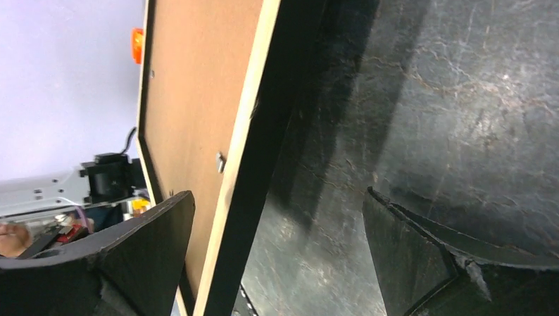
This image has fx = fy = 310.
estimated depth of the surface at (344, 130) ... 6.8 in
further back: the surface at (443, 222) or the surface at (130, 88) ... the surface at (130, 88)
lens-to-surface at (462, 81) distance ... 4.6 in
